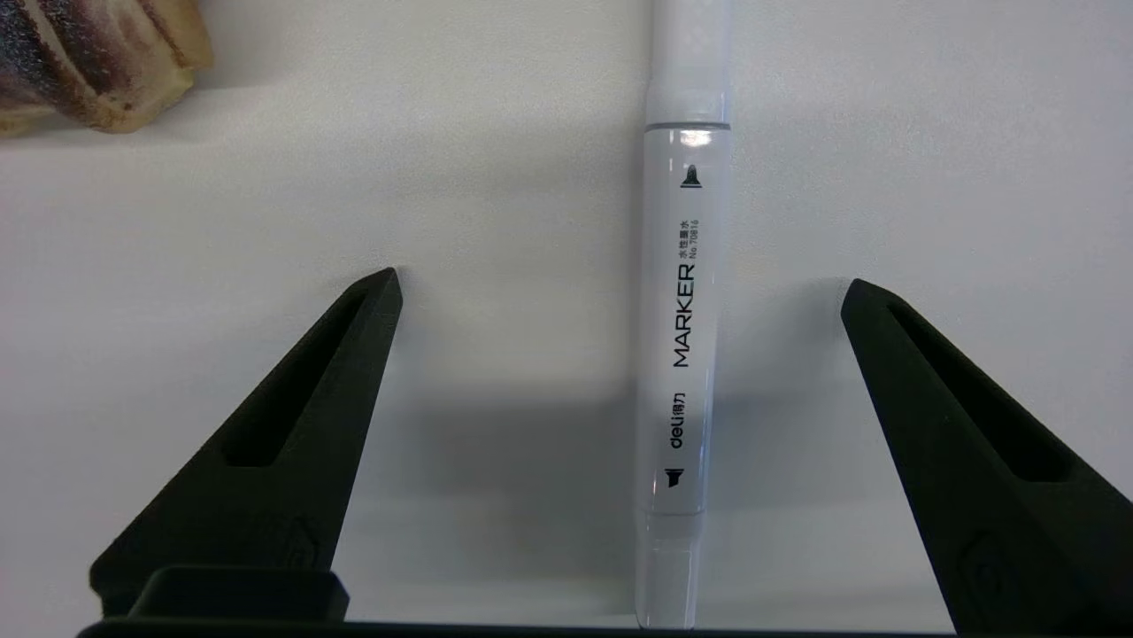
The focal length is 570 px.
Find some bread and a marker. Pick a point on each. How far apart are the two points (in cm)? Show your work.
Bread: pixel (92, 66), depth ≈ 9.3 cm
Marker: pixel (680, 354), depth ≈ 11.4 cm
Difference across the image ≈ 11.2 cm
Depth difference = 11.4 - 9.3 = 2.1 cm
Distance = √(difference across the image² + depth difference²) = √(11.2² + 2.1²) = 11.4 cm
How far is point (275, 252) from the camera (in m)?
0.123
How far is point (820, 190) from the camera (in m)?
0.119
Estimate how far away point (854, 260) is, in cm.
12.2
